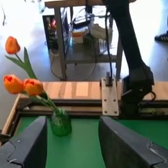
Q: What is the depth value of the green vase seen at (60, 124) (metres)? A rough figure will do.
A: 0.6 metres
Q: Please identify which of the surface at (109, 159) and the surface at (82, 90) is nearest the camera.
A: The surface at (109, 159)
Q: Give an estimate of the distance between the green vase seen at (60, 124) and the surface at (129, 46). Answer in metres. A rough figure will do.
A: 0.3 metres
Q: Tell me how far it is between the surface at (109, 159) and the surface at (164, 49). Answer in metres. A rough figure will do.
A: 2.7 metres
